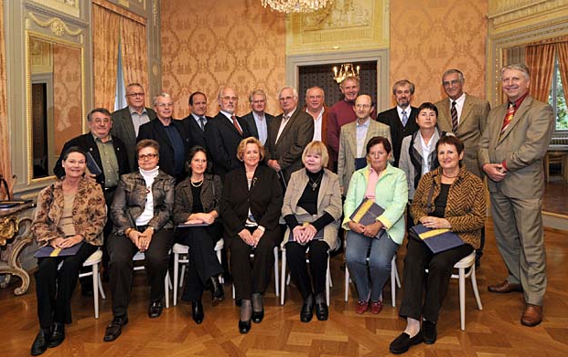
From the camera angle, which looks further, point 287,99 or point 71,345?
point 287,99

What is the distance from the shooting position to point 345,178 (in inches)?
165

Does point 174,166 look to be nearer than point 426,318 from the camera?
No

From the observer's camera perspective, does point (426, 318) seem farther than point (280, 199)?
No

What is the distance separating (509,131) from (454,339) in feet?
4.98

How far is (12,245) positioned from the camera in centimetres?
393

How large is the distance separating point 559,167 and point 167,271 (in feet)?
31.0

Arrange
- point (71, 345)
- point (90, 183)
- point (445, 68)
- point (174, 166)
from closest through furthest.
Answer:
point (71, 345), point (90, 183), point (174, 166), point (445, 68)

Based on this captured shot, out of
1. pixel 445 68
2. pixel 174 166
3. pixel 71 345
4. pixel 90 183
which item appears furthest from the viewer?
pixel 445 68

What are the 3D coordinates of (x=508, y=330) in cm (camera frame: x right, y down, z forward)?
(149, 101, 304)

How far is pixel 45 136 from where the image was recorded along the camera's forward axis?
476 cm

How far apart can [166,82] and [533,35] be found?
18.4ft

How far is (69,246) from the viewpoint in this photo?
3172mm

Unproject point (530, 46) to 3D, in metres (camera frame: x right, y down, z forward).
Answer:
(3.57, -1.92, 6.61)

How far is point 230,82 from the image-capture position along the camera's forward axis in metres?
7.52

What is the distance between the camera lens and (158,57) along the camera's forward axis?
7564 millimetres

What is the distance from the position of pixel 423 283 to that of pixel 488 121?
136 cm

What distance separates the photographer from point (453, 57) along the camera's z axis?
6534 millimetres

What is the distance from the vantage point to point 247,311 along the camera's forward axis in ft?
10.4

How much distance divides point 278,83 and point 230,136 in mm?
3303

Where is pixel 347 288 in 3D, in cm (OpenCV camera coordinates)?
(49, 86, 356)

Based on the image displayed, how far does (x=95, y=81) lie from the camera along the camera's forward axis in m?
5.77

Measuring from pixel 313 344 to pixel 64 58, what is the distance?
4.17m
